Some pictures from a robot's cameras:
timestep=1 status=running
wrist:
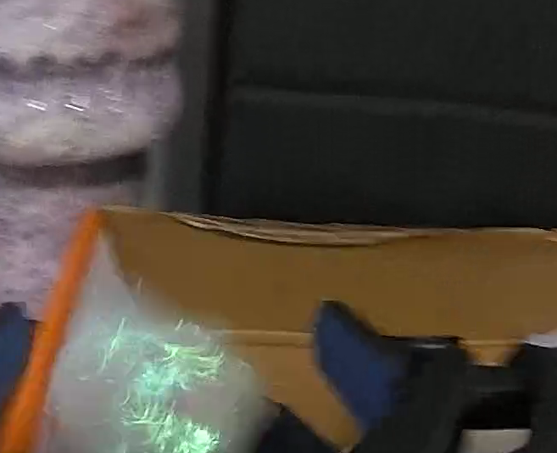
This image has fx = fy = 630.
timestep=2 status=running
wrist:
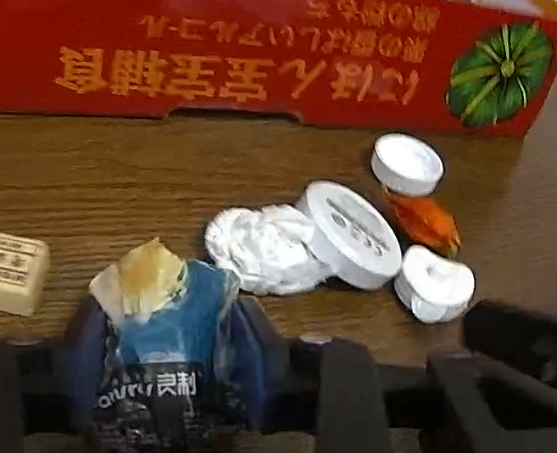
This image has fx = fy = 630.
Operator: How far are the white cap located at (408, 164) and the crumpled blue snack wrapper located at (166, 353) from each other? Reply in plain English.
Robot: The estimated distance from the crumpled blue snack wrapper located at (166, 353) to the white cap located at (408, 164) is 0.157 meters.
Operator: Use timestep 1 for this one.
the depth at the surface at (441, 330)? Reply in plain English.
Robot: Along the camera's viewing axis, the surface at (441, 330) is 0.329 meters out.
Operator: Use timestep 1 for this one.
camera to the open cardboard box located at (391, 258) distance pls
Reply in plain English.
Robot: The open cardboard box located at (391, 258) sits 0.301 meters from the camera.
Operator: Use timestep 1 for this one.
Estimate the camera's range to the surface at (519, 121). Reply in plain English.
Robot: The surface at (519, 121) is at a depth of 0.295 meters.
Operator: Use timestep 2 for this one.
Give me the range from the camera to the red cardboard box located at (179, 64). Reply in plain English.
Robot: The red cardboard box located at (179, 64) is at a depth of 0.240 meters.
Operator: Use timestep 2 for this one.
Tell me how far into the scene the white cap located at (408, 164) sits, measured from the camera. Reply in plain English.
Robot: The depth of the white cap located at (408, 164) is 0.260 meters.
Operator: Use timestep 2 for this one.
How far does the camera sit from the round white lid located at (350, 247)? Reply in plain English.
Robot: The range from the camera to the round white lid located at (350, 247) is 0.197 meters.
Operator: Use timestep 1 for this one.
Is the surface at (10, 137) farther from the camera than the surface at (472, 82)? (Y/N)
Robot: N
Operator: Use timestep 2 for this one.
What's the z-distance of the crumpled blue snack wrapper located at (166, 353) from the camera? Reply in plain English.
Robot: Looking through the camera, the crumpled blue snack wrapper located at (166, 353) is about 0.133 meters away.
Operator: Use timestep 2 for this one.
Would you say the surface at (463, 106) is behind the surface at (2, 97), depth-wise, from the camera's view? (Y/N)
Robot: Y
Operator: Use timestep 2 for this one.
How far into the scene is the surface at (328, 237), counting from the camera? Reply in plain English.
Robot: The distance between the camera and the surface at (328, 237) comes out to 0.196 meters.
